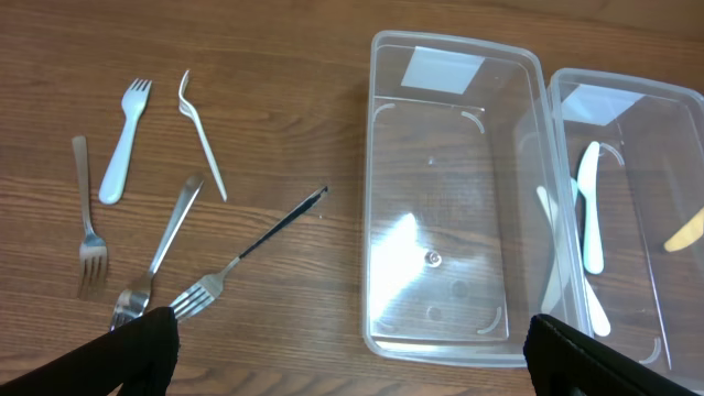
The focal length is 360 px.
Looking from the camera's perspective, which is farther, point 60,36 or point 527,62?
point 60,36

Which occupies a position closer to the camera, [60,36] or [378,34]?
[378,34]

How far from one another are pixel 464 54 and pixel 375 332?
312mm

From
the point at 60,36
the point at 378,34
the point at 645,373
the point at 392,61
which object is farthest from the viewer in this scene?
the point at 60,36

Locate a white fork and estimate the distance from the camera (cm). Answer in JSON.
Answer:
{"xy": [122, 143], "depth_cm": 39.2}

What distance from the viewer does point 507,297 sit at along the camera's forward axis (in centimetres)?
39.1

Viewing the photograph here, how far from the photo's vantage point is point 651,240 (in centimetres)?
44.0

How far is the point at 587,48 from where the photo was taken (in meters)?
0.542

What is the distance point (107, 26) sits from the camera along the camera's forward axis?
44.6 centimetres

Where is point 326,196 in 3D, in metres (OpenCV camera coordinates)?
(-0.028, -0.002, 0.405)

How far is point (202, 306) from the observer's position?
1.140 ft

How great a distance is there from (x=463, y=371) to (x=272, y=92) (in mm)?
381

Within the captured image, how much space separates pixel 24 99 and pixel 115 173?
0.470ft

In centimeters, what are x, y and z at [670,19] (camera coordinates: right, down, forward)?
(49.7, -28.0, 55.3)

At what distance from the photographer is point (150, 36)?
449 millimetres

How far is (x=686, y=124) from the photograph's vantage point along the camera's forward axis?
0.404m

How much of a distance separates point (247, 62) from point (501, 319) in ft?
1.408

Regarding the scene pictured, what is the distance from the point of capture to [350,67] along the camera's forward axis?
0.472 metres
